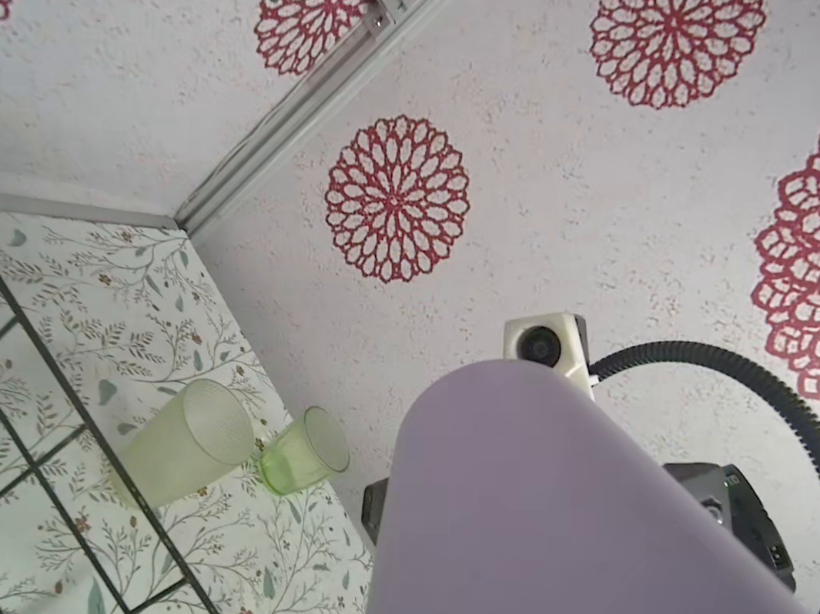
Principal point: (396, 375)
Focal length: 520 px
Prompt: Please state where the frosted tumbler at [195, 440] is relative to the camera as three numbers (x, y, z) in millimeters, using axes x right, y down, z forward.
Response: (-125, 47, 409)

